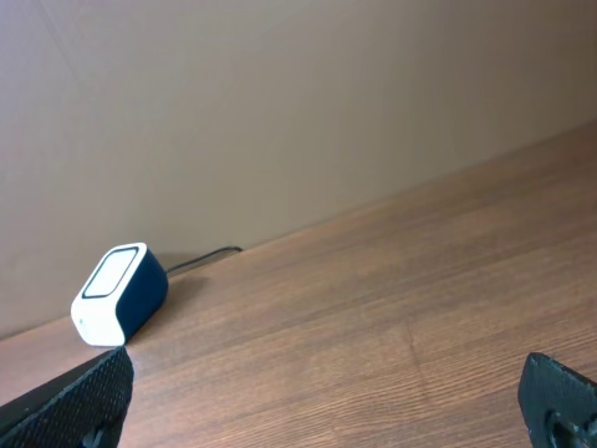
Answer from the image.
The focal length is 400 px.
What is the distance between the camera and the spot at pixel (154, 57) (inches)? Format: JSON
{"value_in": 21.0}
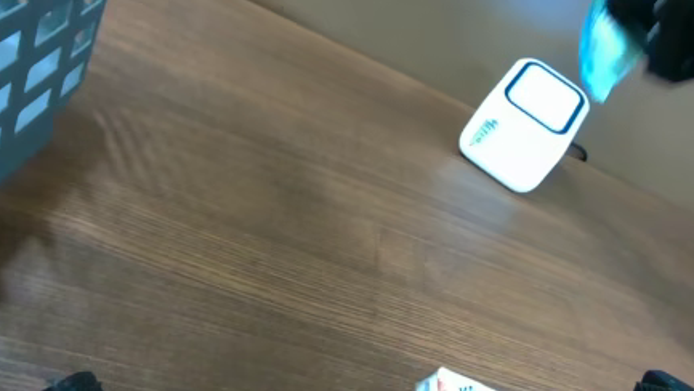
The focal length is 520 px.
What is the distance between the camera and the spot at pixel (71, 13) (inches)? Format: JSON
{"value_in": 8.8}
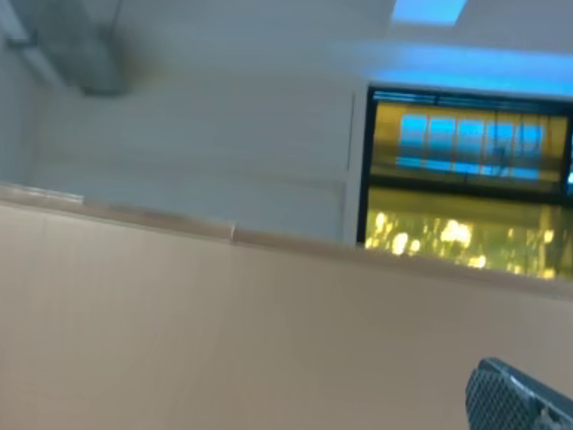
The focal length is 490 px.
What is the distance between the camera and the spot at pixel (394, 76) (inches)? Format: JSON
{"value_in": 108.2}
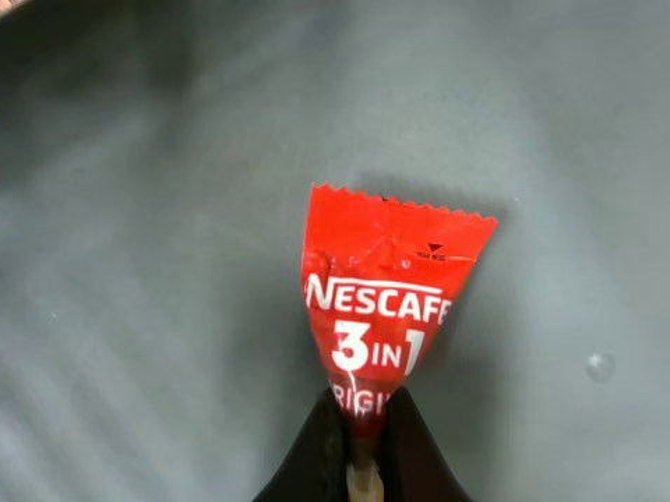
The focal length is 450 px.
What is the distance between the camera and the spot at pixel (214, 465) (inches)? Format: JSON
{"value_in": 3.9}
